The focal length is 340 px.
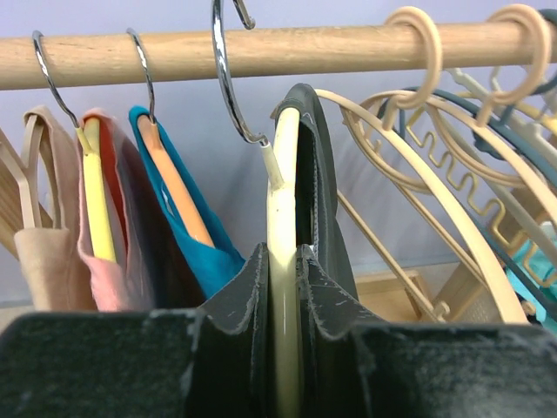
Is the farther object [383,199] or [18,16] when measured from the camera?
[383,199]

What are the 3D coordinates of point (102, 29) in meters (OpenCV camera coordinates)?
(-0.227, -0.226, 0.421)

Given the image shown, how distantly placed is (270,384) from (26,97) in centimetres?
51.6

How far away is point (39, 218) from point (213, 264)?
126mm

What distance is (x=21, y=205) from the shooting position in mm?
243

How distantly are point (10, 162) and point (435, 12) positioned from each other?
1.687ft

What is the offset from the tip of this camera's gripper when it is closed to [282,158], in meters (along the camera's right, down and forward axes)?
(-0.001, -0.043, 0.010)

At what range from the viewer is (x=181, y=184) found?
24.7cm

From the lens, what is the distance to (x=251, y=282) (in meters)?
0.10

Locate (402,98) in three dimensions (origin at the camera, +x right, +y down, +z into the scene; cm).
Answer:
(8.7, -8.0, 24.6)

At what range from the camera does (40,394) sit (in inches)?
1.16

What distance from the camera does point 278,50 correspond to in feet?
0.68

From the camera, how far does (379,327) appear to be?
3.3 cm

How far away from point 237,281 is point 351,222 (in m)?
0.65

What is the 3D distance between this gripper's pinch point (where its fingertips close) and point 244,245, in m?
0.59

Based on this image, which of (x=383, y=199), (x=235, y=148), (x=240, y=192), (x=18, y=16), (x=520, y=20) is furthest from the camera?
(x=383, y=199)

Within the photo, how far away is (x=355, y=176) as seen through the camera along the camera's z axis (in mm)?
644

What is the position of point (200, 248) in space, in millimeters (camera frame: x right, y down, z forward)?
(-56, 26, 230)

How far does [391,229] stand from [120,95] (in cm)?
58.4

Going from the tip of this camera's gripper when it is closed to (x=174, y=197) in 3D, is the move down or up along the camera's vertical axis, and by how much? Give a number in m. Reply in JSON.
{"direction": "up", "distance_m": 0.028}

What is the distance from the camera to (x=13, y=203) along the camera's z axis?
24.0cm

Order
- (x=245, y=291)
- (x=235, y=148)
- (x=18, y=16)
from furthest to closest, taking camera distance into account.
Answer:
(x=235, y=148), (x=18, y=16), (x=245, y=291)

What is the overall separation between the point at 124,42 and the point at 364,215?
1.946ft

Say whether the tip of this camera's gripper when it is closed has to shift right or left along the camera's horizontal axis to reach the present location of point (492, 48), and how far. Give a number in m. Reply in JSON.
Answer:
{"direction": "right", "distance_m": 0.139}

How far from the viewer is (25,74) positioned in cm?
19.0

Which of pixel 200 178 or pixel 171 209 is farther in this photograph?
pixel 200 178
